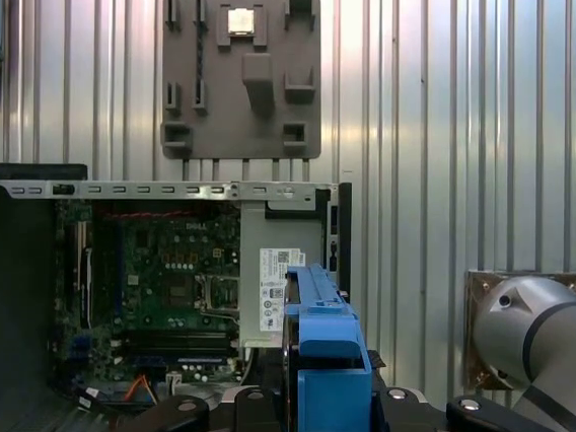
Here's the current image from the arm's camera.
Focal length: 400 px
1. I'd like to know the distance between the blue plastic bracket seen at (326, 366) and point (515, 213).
515 mm
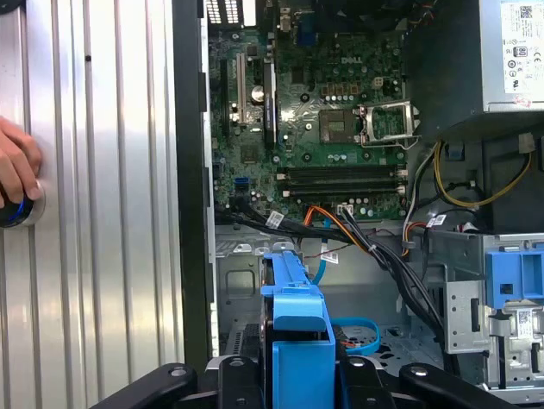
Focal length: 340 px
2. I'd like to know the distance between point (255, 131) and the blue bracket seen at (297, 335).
339 mm
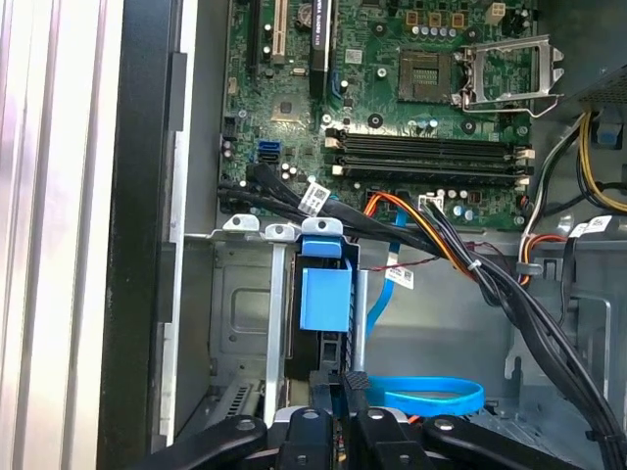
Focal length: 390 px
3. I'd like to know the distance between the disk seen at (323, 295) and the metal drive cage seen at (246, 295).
171 mm
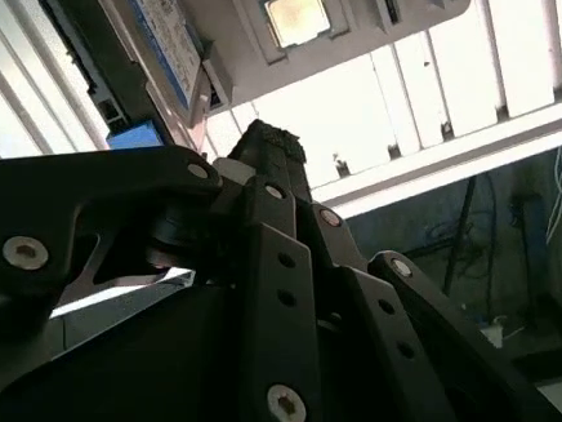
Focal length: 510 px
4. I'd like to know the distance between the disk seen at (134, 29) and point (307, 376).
165 mm
